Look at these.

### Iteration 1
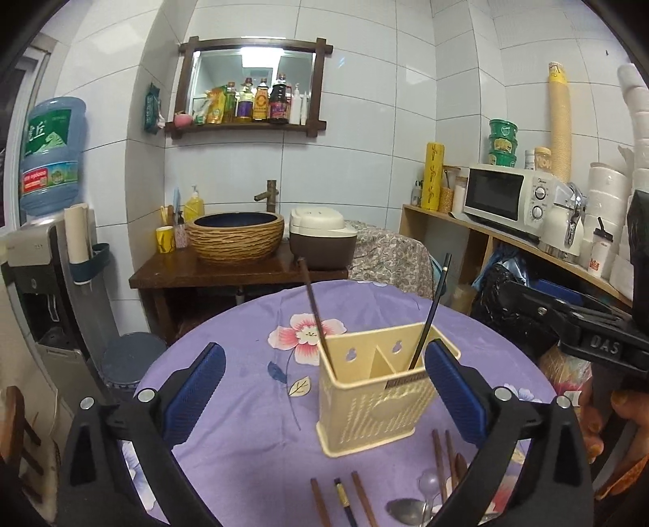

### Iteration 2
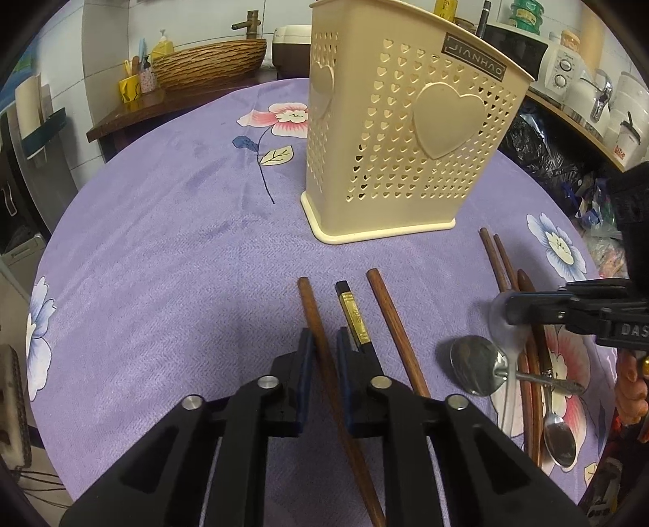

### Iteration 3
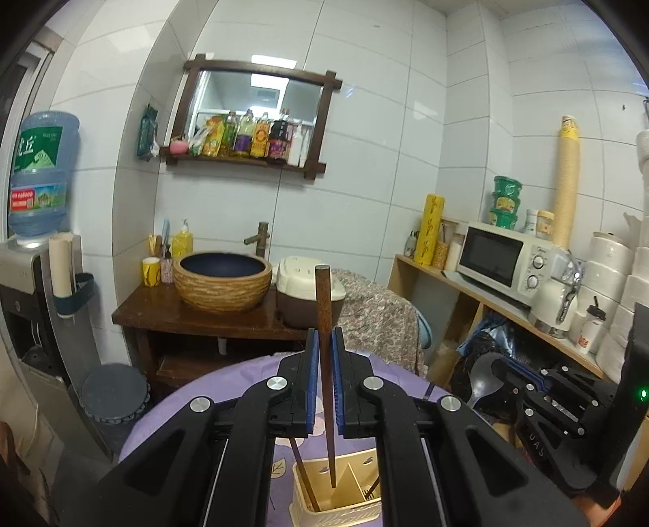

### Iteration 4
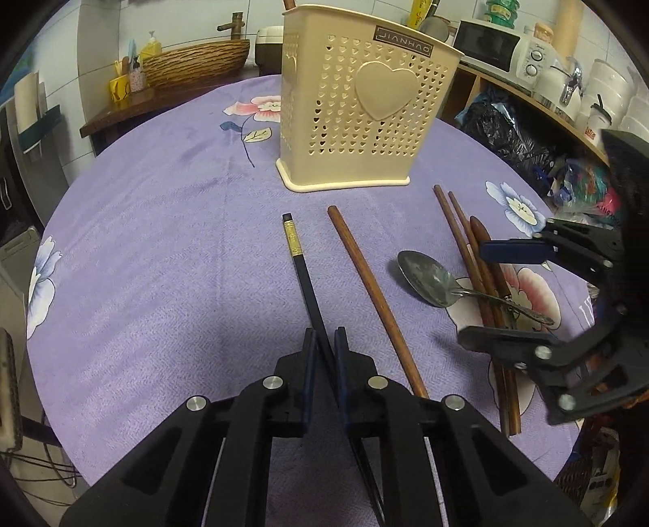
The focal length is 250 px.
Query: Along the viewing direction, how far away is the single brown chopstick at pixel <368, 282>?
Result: 6.1 inches.
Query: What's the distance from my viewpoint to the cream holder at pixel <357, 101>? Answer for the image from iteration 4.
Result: 5.9 inches.
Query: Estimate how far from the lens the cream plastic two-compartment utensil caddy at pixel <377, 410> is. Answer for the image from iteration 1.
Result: 8.7 inches.
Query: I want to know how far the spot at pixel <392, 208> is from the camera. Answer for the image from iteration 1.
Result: 53.1 inches.
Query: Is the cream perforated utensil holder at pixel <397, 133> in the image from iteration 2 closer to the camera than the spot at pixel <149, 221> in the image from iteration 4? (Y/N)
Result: Y.
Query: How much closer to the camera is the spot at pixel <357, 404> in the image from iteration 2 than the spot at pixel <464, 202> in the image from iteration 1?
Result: 37.0 inches.
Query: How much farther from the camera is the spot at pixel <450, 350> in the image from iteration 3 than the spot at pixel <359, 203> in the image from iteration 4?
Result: 33.5 inches.
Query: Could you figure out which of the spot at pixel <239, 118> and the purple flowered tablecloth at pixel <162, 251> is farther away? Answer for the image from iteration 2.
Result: The spot at pixel <239, 118>.
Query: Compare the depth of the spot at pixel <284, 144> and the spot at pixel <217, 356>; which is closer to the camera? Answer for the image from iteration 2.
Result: The spot at pixel <217, 356>.
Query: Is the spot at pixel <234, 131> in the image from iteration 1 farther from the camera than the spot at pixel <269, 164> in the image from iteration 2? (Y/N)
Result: Y.
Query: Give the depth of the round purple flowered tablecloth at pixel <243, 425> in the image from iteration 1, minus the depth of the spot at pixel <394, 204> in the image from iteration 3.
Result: -39.4 inches.
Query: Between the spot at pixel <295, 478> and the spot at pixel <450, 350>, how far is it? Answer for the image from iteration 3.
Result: 42.8 inches.
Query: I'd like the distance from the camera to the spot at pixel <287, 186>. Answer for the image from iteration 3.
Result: 43.5 inches.
